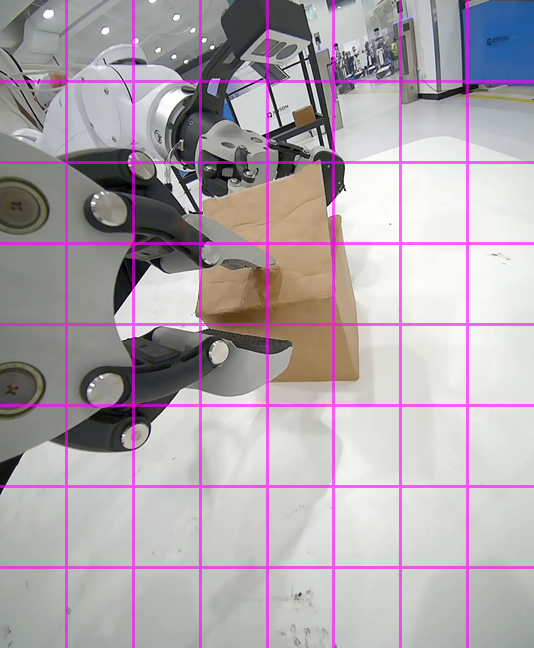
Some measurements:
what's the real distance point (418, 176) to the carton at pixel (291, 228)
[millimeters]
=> 316
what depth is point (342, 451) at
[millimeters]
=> 132
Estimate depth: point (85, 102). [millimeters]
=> 234
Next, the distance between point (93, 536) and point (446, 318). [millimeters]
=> 283
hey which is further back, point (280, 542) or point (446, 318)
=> point (446, 318)
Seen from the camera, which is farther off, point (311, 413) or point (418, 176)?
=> point (418, 176)
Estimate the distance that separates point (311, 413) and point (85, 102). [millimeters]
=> 362
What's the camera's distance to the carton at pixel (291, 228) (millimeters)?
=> 139
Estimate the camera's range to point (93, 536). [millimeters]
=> 140
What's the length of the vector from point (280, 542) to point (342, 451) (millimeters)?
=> 55
